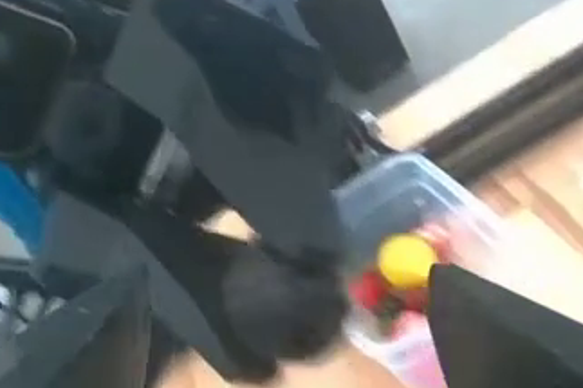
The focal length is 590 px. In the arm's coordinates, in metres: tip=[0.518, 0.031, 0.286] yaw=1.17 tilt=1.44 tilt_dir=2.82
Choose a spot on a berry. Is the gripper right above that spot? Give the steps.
Berry: pixel (275, 305)
Where the gripper would land: (305, 294)
Gap right in the image ≈ -0.006 m
Gap up in the image ≈ 0.001 m
Image right, in the arm's axes = (cos(yaw), sin(yaw)) = (cos(1.17), sin(1.17)) = (0.390, 0.921)
Image up, in the arm's axes = (-sin(yaw), cos(yaw)) = (-0.921, 0.390)
Move = gap right × image right + gap up × image up = -0.006 × (0.390, 0.921) + 0.001 × (-0.921, 0.390) = (-0.003, -0.005) m
Target = tip + move = (0.518, 0.031) + (-0.003, -0.005) = (0.515, 0.026) m
Distance to move = √((-0.003)² + (-0.005)²) = 0.006 m
Lined up (within 0.02 m)? 0.006 < 0.02, so yes
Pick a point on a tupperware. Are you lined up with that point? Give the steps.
Tupperware: pixel (410, 215)
Where the gripper would land: (305, 294)
Gap right in the image ≈ 0.005 m
Gap up in the image ≈ 0.359 m
Image right, in the arm's axes = (cos(yaw), sin(yaw)) = (cos(1.17), sin(1.17)) = (0.390, 0.921)
Image up, in the arm's axes = (-sin(yaw), cos(yaw)) = (-0.921, 0.390)
Move = gap right × image right + gap up × image up = 0.005 × (0.390, 0.921) + 0.359 × (-0.921, 0.390) = (-0.329, 0.145) m
Target = tip + move = (0.518, 0.031) + (-0.329, 0.145) = (0.189, 0.176) m
Distance to move = √((-0.329)² + 0.145²) = 0.360 m
Lined up (within 0.02 m)? 0.360 ≥ 0.02, so no
